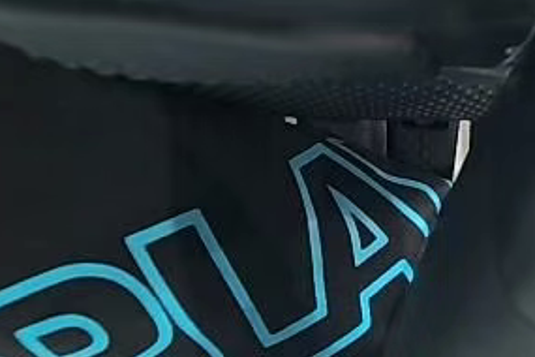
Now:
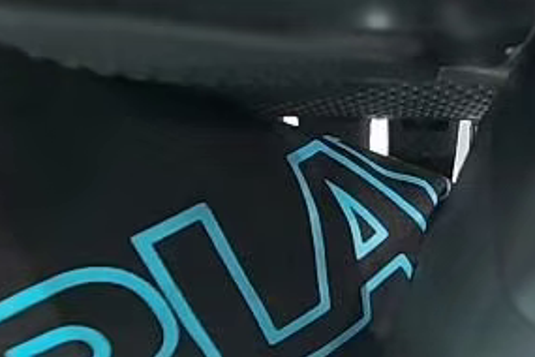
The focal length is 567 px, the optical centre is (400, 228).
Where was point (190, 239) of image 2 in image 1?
moved
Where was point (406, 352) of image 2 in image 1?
on the gripper
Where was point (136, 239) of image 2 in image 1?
moved
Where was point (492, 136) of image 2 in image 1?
on the gripper
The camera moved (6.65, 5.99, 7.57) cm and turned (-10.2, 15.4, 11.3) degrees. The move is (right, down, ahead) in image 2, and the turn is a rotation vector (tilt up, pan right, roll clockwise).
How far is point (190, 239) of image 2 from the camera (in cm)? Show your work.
In image 1: it moved, so can't triangulate
Depth by eye ~ 8.5 cm
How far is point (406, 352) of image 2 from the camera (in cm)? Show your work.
In image 1: it moves with the camera, so can't triangulate
Depth by eye ~ 7.1 cm
